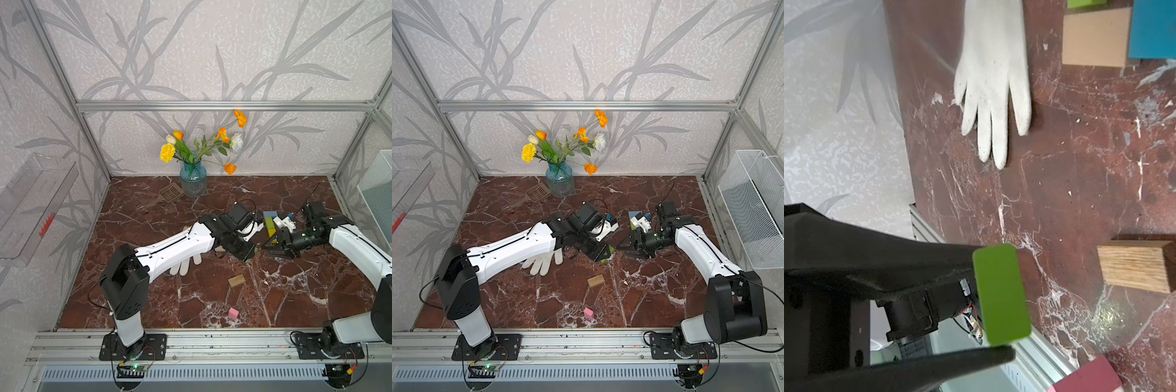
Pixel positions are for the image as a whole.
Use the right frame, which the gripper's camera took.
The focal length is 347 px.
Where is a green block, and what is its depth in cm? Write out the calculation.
Position in the image: (1002, 302)
Edge pixels: (978, 299), (1024, 290)
Apparent size = √((1024 - 978)² + (299 - 290)²) = 47 px
Physical size ≈ 1.5 cm
Depth = focal length · physical size / apparent size = 347 · 1.5 / 47 = 11.1 cm
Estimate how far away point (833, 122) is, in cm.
68.7
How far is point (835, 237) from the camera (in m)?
0.125
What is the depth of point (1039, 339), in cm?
42.1
